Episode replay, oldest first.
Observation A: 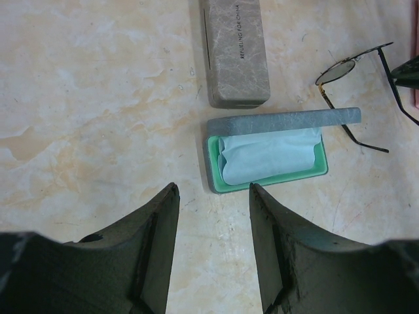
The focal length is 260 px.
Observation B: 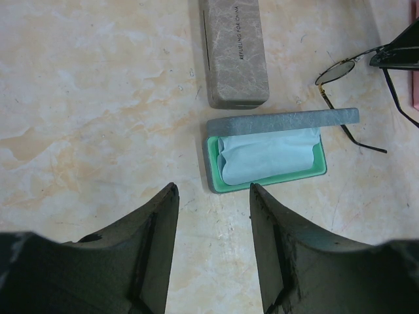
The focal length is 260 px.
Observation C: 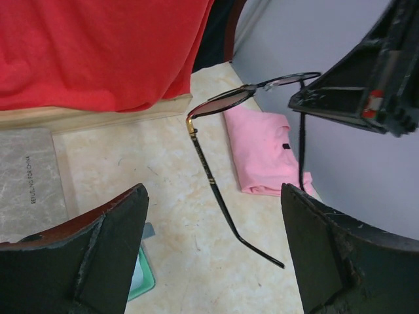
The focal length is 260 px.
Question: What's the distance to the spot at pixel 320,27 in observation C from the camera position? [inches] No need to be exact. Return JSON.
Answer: {"result_in": 24}

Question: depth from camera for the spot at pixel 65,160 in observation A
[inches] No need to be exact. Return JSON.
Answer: {"result_in": 10}

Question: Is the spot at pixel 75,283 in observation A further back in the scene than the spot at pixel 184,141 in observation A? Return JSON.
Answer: {"result": false}

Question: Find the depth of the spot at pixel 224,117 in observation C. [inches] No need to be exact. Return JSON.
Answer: {"result_in": 24}

